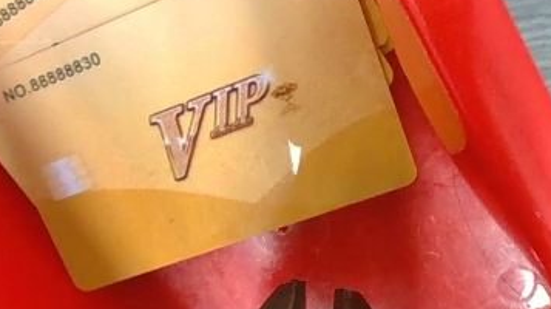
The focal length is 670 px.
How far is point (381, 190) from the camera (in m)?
0.15
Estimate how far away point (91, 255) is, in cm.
16.0
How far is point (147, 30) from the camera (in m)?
0.14
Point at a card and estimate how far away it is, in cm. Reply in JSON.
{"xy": [189, 130], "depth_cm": 14.6}
